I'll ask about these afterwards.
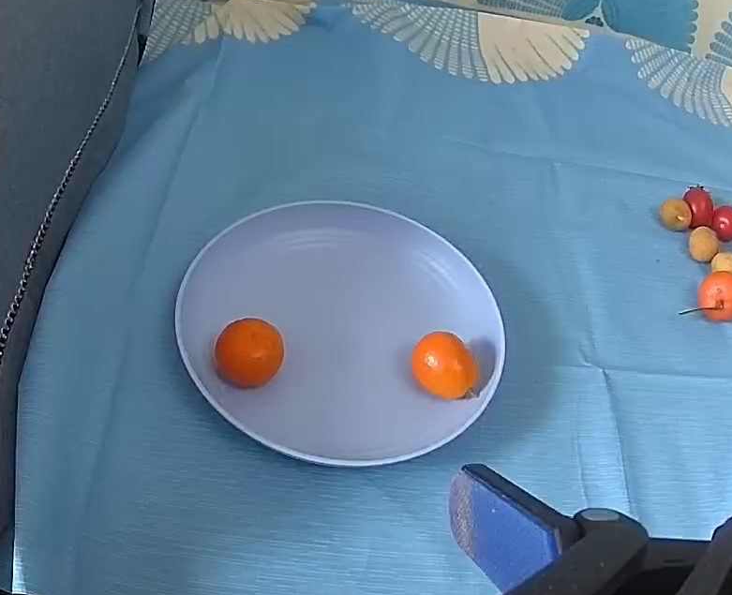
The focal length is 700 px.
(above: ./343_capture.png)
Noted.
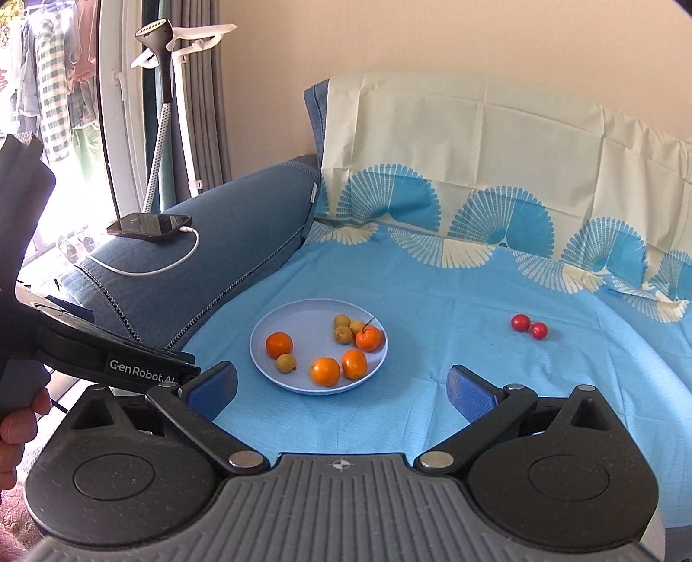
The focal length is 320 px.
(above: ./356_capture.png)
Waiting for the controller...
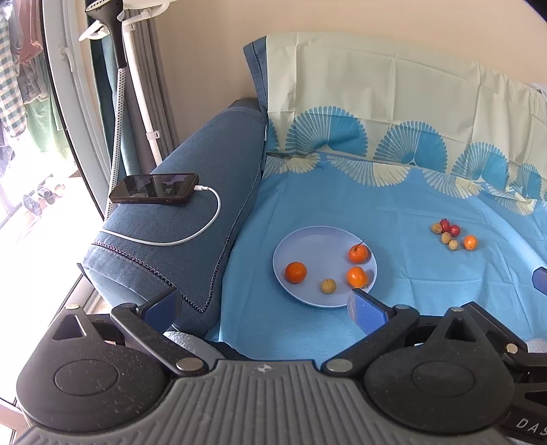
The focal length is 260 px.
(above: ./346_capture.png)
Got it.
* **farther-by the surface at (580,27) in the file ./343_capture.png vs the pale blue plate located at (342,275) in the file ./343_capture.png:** 0.267 meters
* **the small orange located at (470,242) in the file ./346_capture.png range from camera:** 0.468 meters
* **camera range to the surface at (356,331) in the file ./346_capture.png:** 0.381 meters
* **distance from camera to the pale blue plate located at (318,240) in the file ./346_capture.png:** 0.526 meters
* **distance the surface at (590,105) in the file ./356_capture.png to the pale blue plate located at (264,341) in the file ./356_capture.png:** 0.903 meters
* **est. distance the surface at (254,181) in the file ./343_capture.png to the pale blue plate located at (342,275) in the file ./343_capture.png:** 0.113 meters
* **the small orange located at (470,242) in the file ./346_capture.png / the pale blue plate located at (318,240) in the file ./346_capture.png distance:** 0.388 meters
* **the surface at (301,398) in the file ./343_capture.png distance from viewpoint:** 0.396 meters
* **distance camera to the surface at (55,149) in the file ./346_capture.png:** 1.396 meters
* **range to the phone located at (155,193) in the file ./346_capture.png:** 0.395 meters
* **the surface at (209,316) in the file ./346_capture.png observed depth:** 0.379 meters
